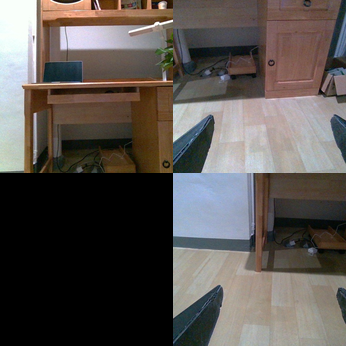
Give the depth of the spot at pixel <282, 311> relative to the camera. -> Depth: 69.9 cm.
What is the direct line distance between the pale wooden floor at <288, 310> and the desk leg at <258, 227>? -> Roughly 47.8 cm.
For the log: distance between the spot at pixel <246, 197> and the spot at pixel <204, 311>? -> Best guess: 111.0 cm.
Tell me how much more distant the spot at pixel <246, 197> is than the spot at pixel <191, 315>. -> Close to 100.2 cm.
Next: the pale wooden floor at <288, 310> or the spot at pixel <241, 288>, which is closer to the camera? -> Going with the pale wooden floor at <288, 310>.
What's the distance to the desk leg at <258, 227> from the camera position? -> Roughly 82.9 cm from the viewpoint.
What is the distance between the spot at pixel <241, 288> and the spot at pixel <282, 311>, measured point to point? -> Around 28.2 cm.
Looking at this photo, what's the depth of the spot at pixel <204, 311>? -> I'd estimate 7.6 cm.
